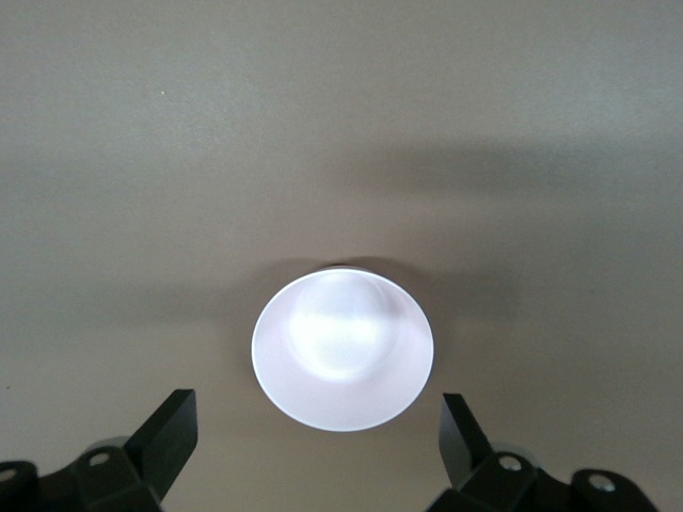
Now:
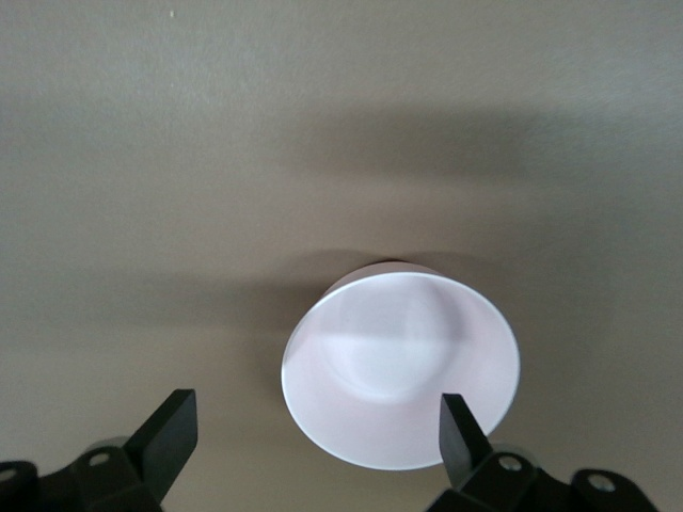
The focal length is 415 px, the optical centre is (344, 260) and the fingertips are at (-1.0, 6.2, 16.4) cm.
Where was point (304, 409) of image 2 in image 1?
[275, 387]
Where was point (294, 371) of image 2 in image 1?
[263, 356]
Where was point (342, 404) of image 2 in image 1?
[306, 383]
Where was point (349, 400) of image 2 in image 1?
[312, 379]
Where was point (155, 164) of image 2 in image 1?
[153, 200]
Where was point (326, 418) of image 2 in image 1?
[293, 394]
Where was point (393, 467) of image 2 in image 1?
[350, 429]
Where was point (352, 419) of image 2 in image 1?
[315, 394]
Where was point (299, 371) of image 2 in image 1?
[268, 356]
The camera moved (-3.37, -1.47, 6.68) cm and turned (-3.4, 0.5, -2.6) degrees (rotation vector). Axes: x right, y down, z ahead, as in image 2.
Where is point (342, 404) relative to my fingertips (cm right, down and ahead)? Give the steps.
Match in image 1: (306, 383)
Lens distortion: small
With the camera's turn undone = (306, 383) rotated by (3.4, -0.5, 2.6) degrees = (298, 355)
Parallax in y = 355 - 404 = -49 px
Pixels from centre = 355 - 260 = 95 px
Depth = (focal length × move down - pixels from centre × move ahead) / parallax = (415 × (-1.47) - 95 × 6.68) / (-49) = (-610.05 - 634.6) / (-49) = -1244.65 / (-49) = 25.4 cm
Right of the camera = (x - centre x) × depth / focal length = (342 - 344) × 25.4 / 415 = -0.1 cm
Down from the camera = (y - centre y) × depth / focal length = (404 - 260) × 25.4 / 415 = 8.8 cm
Offset = (right, down, depth) - fingertips = (-0.1, 8.8, 25.4) - (-1.0, 6.2, 16.4) = (0.9, 2.6, 9.0) cm
If I closed now, would that point be between the fingertips? no
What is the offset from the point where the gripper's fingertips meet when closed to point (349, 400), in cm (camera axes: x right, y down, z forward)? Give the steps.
Match in image 1: (312, 379)
Lens distortion: small
With the camera's turn undone = (312, 379) rotated by (3.4, -0.5, 2.6) degrees = (304, 351)
Parallax in y = 351 - 400 = -49 px
Pixels from centre = 351 - 260 = 91 px
Depth = (focal length × move down - pixels from centre × move ahead) / parallax = (415 × (-1.47) - 91 × 6.68) / (-49) = (-610.05 - 607.88) / (-49) = -1217.93 / (-49) = 24.9 cm
Right of the camera = (x - centre x) × depth / focal length = (349 - 344) × 24.9 / 415 = 0.3 cm
Down from the camera = (y - centre y) × depth / focal length = (400 - 260) × 24.9 / 415 = 8.4 cm
Offset = (right, down, depth) - fingertips = (0.3, 8.4, 24.9) - (-1.0, 6.2, 16.4) = (1.3, 2.2, 8.5) cm
If I closed now, would that point be between the fingertips? no
